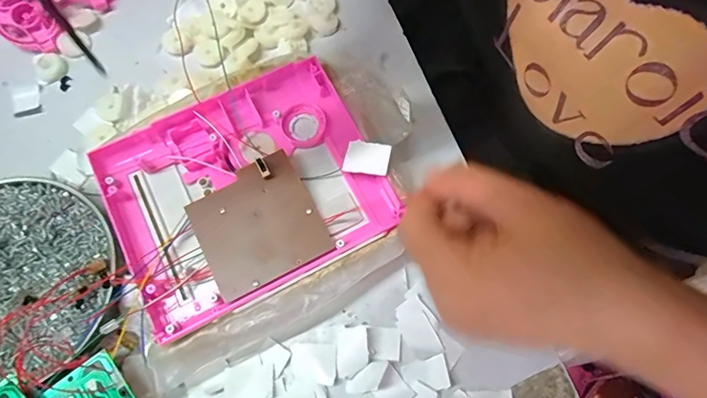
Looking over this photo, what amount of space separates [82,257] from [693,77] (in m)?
0.348

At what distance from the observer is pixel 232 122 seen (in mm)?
291

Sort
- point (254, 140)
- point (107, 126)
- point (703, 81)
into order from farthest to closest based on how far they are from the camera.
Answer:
point (107, 126), point (254, 140), point (703, 81)

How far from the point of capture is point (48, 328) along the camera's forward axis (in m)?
0.270

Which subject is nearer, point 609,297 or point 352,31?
point 609,297

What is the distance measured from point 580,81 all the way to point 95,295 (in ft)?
1.010

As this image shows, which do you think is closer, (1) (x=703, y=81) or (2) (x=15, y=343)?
(1) (x=703, y=81)

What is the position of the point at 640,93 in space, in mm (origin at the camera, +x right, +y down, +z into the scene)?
(121, -44, 179)

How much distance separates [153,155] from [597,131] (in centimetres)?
26.0

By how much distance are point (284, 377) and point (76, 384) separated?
4.66 inches

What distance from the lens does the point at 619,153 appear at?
19.6 centimetres

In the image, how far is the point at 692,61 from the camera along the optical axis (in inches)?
6.39

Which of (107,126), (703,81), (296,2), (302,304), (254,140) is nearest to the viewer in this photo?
(703,81)

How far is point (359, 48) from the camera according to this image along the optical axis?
1.139 ft

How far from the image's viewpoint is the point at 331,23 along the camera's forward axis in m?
0.351

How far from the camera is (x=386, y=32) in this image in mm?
350

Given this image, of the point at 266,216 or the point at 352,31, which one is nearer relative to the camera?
the point at 266,216

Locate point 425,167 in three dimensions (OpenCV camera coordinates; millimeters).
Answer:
(53, -23, 316)

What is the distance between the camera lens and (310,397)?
10.54 inches

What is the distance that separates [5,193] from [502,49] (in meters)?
0.328

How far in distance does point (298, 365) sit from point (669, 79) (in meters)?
0.247

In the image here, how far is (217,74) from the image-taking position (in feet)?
1.101

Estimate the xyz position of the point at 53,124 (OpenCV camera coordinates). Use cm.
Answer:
(-23.2, -5.8, 32.9)
